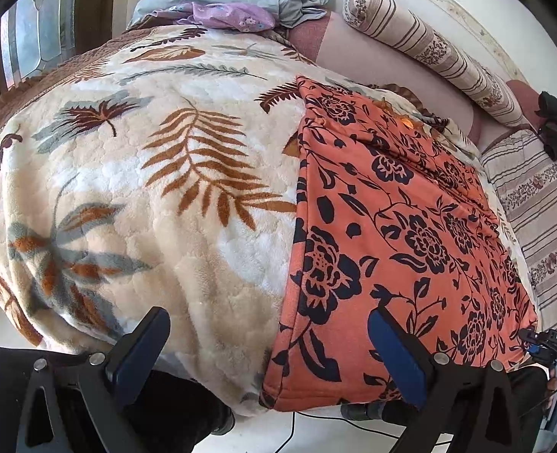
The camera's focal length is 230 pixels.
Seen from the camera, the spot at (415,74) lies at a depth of 54.1 cm.
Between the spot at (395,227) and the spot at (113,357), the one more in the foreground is the spot at (113,357).
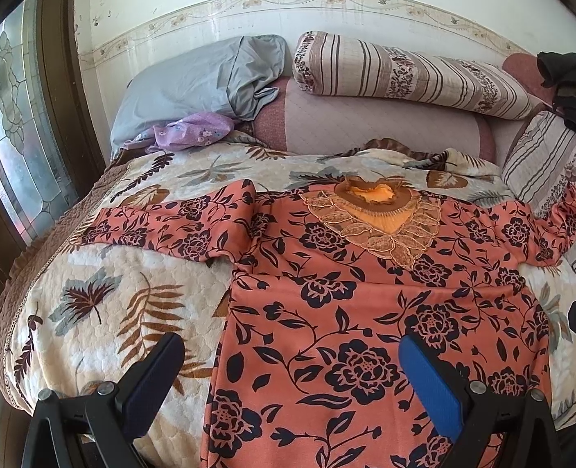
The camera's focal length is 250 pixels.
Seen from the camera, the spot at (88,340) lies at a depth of 24.1 cm.
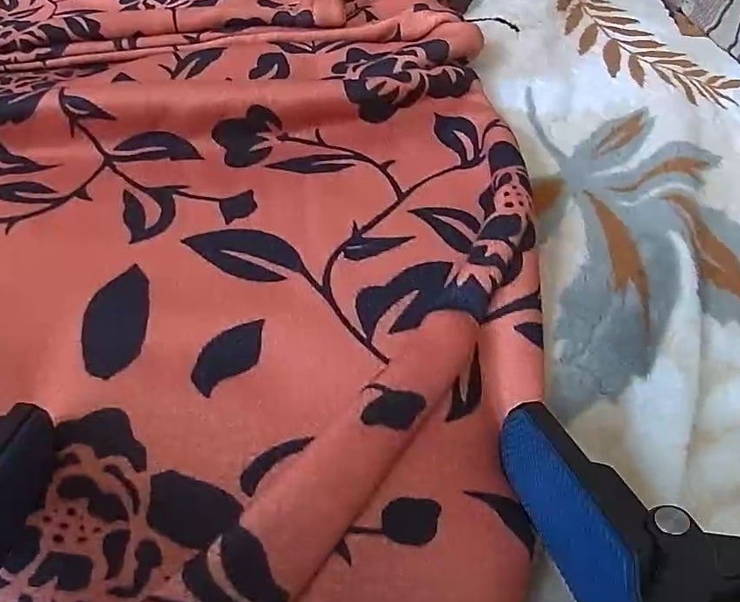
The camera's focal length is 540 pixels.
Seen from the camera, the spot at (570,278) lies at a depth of 15.4 cm.
